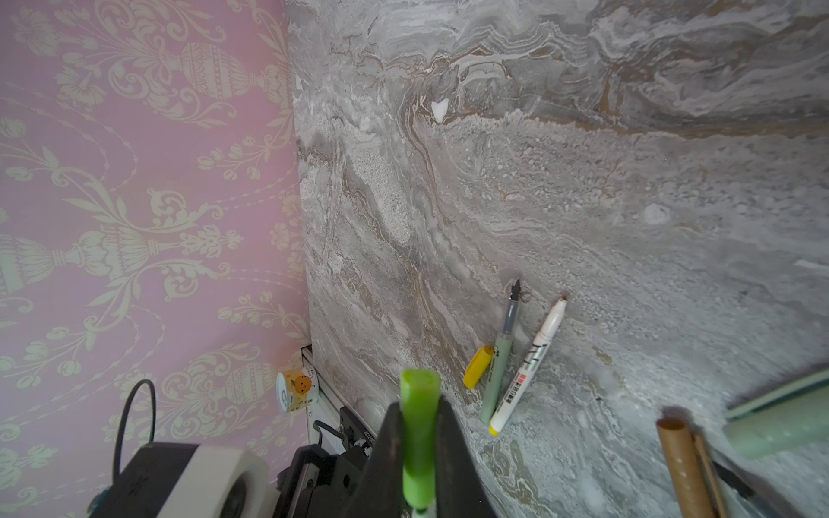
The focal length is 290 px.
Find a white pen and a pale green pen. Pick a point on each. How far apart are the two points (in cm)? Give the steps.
White pen: at (554, 319), depth ≈ 18.8 cm
Pale green pen: at (505, 337), depth ≈ 21.7 cm
Difference in the image plane ≈ 3.0 cm
Depth difference = 21.7 − 18.8 = 2.9 cm
Total distance = √(difference in the image plane² + depth difference²) = √(3.0² + 2.9²) = 4.2 cm
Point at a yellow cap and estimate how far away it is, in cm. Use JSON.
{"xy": [482, 358], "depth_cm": 23.7}
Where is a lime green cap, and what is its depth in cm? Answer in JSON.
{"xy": [419, 382], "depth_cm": 8.3}
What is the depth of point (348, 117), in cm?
37.9
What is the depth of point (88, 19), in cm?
40.8
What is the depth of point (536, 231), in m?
0.20
